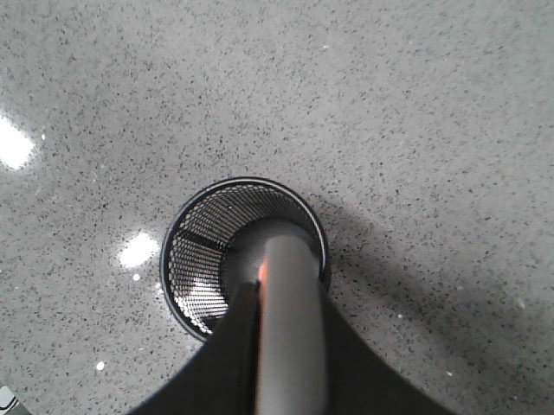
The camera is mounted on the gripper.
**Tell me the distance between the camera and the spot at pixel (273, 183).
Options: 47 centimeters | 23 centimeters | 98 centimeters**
23 centimeters

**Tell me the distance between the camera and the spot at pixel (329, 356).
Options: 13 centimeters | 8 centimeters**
8 centimeters

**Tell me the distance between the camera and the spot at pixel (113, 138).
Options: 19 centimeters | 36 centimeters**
36 centimeters

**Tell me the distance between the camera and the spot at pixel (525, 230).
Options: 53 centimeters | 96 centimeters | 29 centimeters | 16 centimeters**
29 centimeters

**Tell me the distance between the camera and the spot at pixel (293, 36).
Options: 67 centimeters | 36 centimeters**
36 centimeters

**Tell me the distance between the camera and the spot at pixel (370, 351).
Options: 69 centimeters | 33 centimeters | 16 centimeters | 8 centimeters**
8 centimeters

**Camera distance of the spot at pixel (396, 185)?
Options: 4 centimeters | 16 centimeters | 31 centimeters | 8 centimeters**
31 centimeters

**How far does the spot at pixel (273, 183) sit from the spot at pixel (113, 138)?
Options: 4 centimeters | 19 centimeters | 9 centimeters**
19 centimeters

